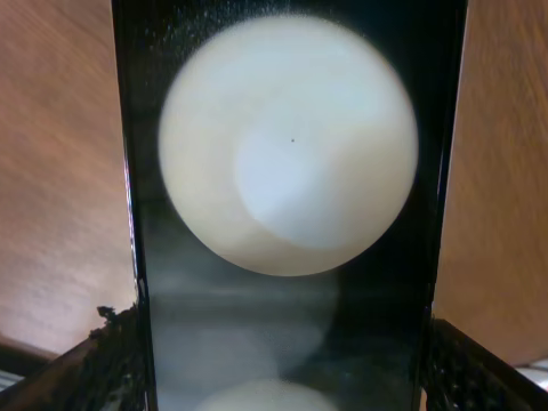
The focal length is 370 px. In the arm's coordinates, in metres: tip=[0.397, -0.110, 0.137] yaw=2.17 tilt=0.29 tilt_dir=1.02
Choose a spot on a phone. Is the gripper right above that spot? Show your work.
Phone: at (305, 341)
Spot straight below the gripper: (287, 337)
Gap right in the image ≈ 0.004 m
Gap up in the image ≈ 0.004 m
Image right, in the arm's axes = (cos(yaw), sin(yaw)) = (cos(2.17), sin(2.17)) = (-0.564, 0.826)
Image up, in the arm's axes = (-sin(yaw), cos(yaw)) = (-0.826, -0.564)
Move = gap right × image right + gap up × image up = 0.004 × (-0.564, 0.826) + 0.004 × (-0.826, -0.564) = (-0.006, 0.001) m
Goal = tip + move = (0.397, -0.110) + (-0.006, 0.001) = (0.391, -0.109) m
Length of the move = √((-0.006)² + 0.001²) = 0.006 m
Lined up (within 0.02 m)? 0.006 < 0.02, so yes
